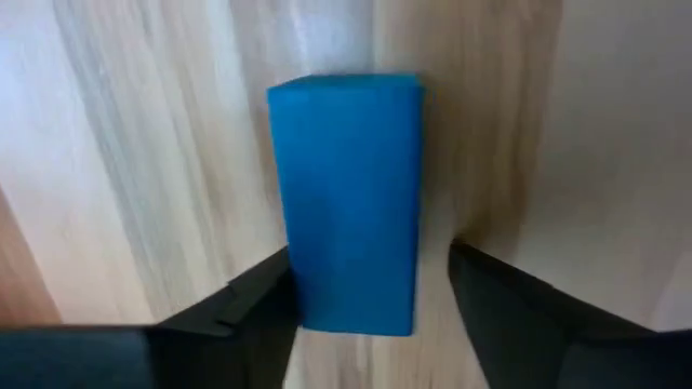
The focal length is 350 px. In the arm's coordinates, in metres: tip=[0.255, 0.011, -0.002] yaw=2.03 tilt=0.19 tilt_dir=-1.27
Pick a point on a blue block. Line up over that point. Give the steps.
Blue block: at (348, 195)
Where the gripper would land: (381, 258)
Offset right in the image ≈ -0.005 m
Offset up in the image ≈ 0.030 m
Image right, in the arm's axes = (cos(yaw), sin(yaw)) = (cos(2.03), sin(2.03)) = (-0.443, 0.896)
Image up, in the arm's axes = (-sin(yaw), cos(yaw)) = (-0.896, -0.443)
Move = offset right × image right + offset up × image up = -0.005 × (-0.443, 0.896) + 0.030 × (-0.896, -0.443) = (-0.025, -0.018) m
Goal = tip + move = (0.255, 0.011) + (-0.025, -0.018) = (0.230, -0.007) m
Distance to move = √((-0.025)² + (-0.018)²) = 0.031 m
Lined up to begin with (within 0.02 m)? 0.031 ≥ 0.02, so no
